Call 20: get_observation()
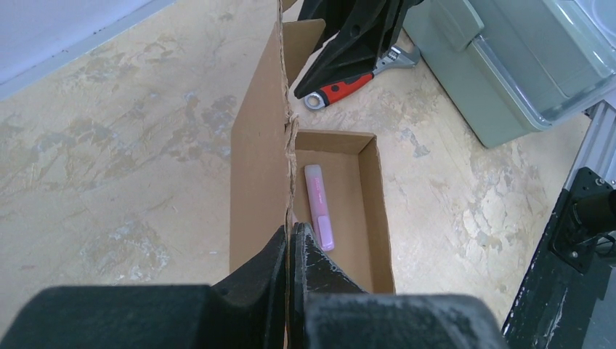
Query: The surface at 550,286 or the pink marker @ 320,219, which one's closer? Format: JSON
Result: {"result": "pink marker @ 320,219"}
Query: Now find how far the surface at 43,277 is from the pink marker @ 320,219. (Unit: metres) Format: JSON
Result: {"result_m": 0.318}
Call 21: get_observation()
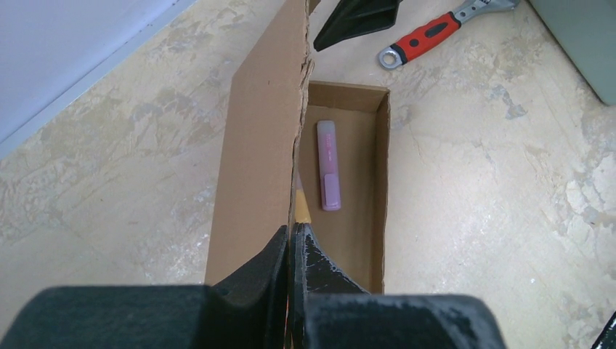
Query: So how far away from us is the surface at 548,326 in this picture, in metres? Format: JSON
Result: {"result_m": 0.378}
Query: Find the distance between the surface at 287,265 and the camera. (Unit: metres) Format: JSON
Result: {"result_m": 0.110}
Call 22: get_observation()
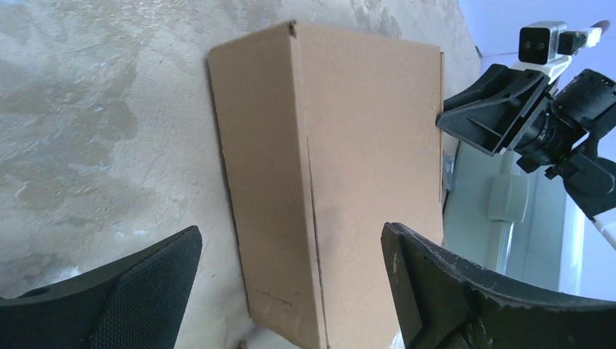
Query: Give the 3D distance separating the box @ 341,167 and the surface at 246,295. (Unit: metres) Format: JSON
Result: {"result_m": 0.116}
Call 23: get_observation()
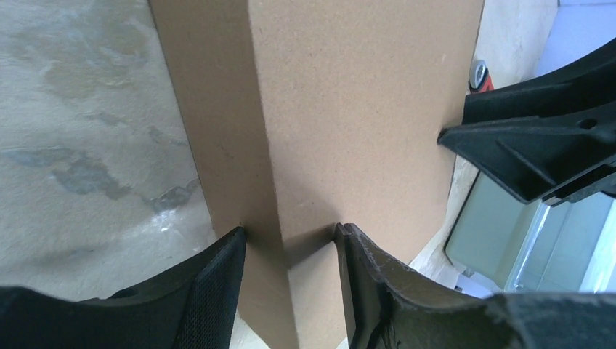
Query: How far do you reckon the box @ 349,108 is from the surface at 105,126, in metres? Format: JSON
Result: {"result_m": 0.095}
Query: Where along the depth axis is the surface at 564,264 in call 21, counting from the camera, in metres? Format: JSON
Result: {"result_m": 0.394}
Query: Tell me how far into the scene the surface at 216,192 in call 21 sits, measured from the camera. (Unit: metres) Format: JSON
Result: {"result_m": 0.397}
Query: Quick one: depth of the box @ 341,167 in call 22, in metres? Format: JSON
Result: {"result_m": 0.185}
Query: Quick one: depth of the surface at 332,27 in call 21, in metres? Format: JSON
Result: {"result_m": 0.286}
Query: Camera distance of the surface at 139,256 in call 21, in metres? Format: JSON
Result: {"result_m": 0.383}
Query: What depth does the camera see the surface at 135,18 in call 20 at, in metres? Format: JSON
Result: {"result_m": 0.473}
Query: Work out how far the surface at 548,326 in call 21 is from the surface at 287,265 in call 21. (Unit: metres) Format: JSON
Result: {"result_m": 0.428}
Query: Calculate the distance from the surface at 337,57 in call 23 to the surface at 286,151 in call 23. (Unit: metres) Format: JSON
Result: {"result_m": 0.039}
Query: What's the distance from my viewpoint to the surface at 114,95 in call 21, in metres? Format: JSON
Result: {"result_m": 0.428}
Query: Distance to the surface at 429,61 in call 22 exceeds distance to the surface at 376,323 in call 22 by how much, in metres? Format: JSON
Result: {"result_m": 0.074}
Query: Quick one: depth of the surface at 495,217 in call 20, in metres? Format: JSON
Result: {"result_m": 0.506}
